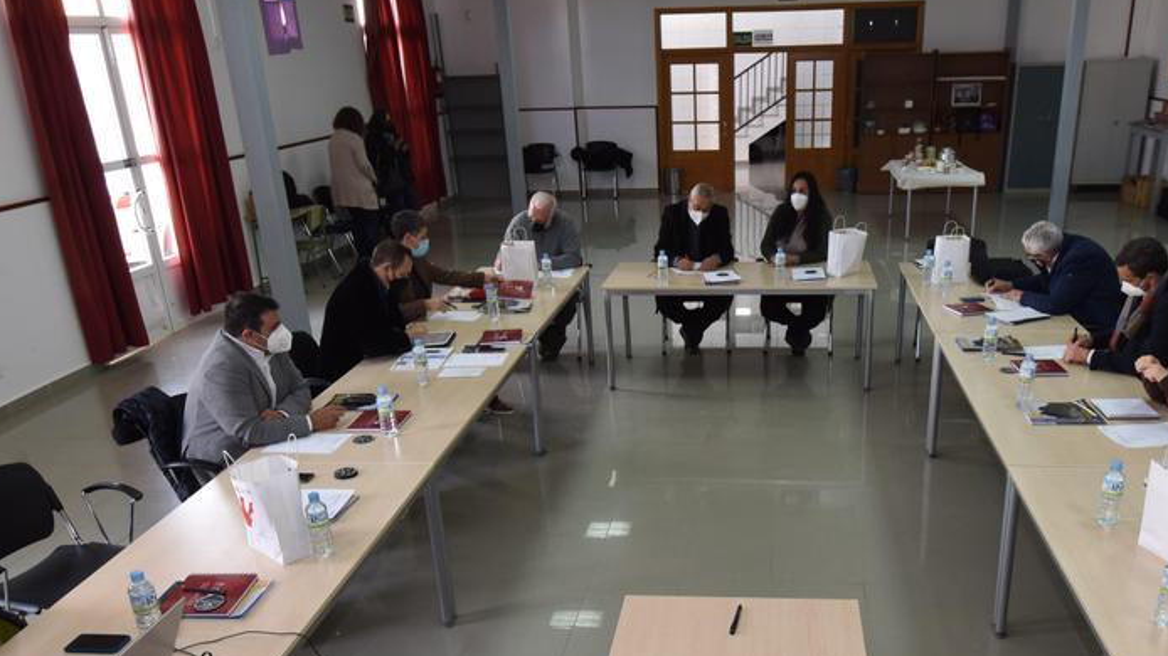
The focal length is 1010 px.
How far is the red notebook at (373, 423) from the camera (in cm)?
415.6
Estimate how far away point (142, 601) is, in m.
2.73
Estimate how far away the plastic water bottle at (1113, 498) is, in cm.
313.1
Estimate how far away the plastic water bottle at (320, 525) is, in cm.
304.3
